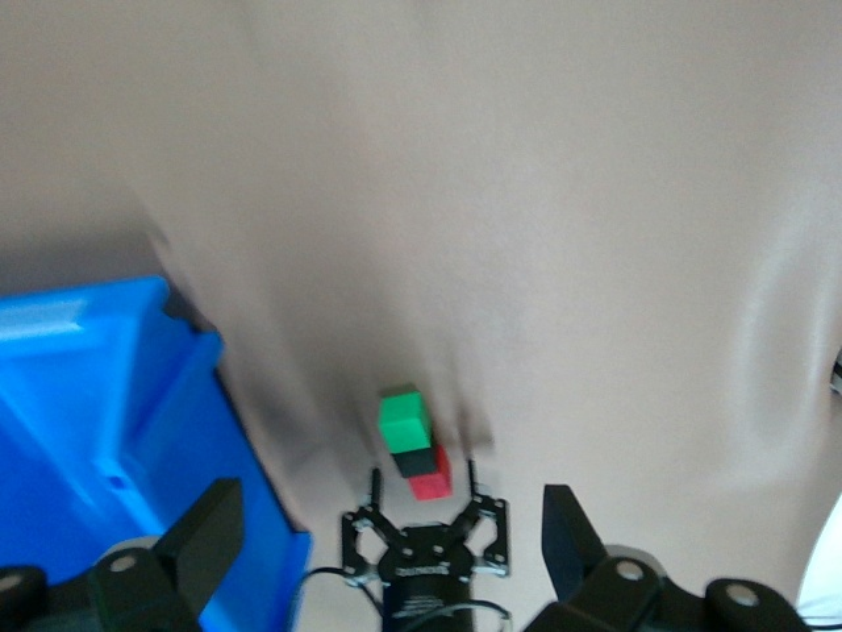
600 mm forward along the gripper axis — would that still leave it short of the green cube at (x=404, y=419)? Reply YES or NO. NO
